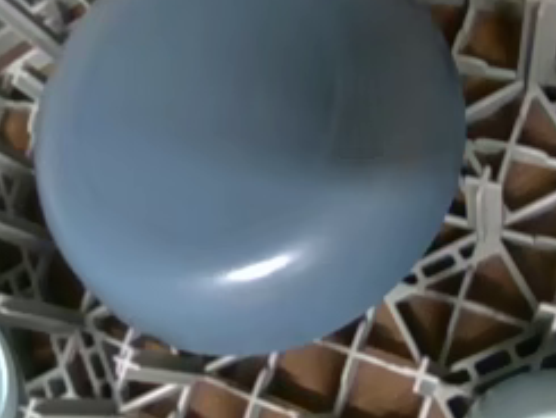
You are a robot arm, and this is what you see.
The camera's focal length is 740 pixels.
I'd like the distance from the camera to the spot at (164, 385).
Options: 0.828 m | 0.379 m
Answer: 0.379 m
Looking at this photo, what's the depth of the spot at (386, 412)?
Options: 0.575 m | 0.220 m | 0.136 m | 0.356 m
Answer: 0.356 m
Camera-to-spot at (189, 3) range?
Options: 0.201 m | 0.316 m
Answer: 0.316 m
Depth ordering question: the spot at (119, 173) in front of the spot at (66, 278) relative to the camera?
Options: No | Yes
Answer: Yes
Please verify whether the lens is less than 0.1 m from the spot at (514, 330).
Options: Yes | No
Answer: No
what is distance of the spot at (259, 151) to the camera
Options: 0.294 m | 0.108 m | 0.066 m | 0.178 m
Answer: 0.294 m
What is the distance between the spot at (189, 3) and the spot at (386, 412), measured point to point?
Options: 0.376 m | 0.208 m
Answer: 0.208 m
